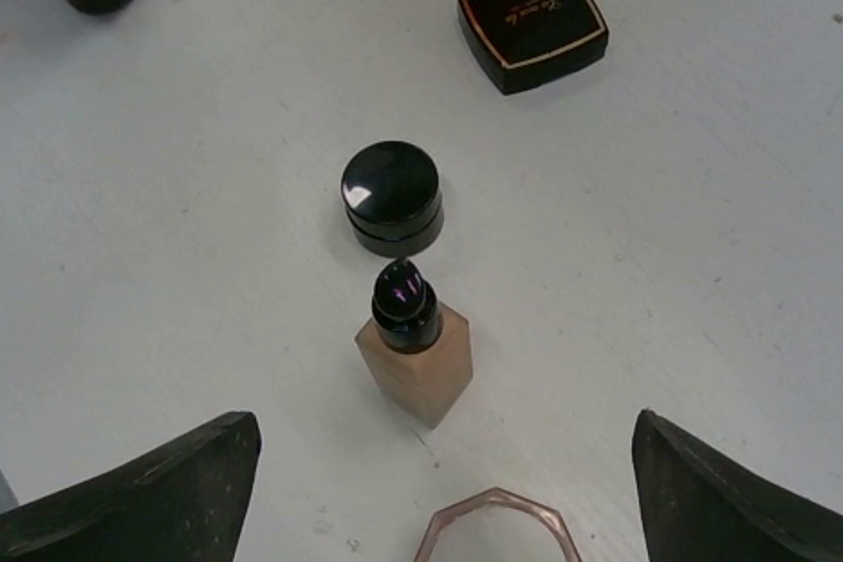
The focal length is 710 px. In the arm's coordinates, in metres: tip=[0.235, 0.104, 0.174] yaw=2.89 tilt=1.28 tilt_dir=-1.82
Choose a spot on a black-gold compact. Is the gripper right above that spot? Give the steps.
Black-gold compact: at (531, 22)
Going straight down, the gripper lands at: (461, 531)
Offset right in the image ≈ 0.033 m
Offset up in the image ≈ 0.261 m
Image right, in the arm's axes = (cos(yaw), sin(yaw)) = (cos(2.89), sin(2.89)) = (-0.969, 0.249)
Image up, in the arm's axes = (-sin(yaw), cos(yaw)) = (-0.249, -0.969)
Move = offset right × image right + offset up × image up = 0.033 × (-0.969, 0.249) + 0.261 × (-0.249, -0.969) = (-0.097, -0.245) m
Target = tip + move = (0.235, 0.104) + (-0.097, -0.245) = (0.138, -0.141) m
Distance to move = √((-0.097)² + (-0.245)²) = 0.264 m
Lined up (within 0.02 m)? 0.264 ≥ 0.02, so no
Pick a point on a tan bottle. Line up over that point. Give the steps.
Tan bottle: at (416, 346)
Going straight down, the gripper lands at: (461, 531)
Offset right in the image ≈ -0.016 m
Offset up in the image ≈ 0.057 m
Image right, in the arm's axes = (cos(yaw), sin(yaw)) = (cos(2.89), sin(2.89)) = (-0.969, 0.249)
Image up, in the arm's axes = (-sin(yaw), cos(yaw)) = (-0.249, -0.969)
Move = offset right × image right + offset up × image up = -0.016 × (-0.969, 0.249) + 0.057 × (-0.249, -0.969) = (0.001, -0.059) m
Target = tip + move = (0.235, 0.104) + (0.001, -0.059) = (0.236, 0.045) m
Distance to move = √(0.001² + (-0.059)²) = 0.059 m
Lined up before the move (within 0.02 m)? 0.059 ≥ 0.02, so no
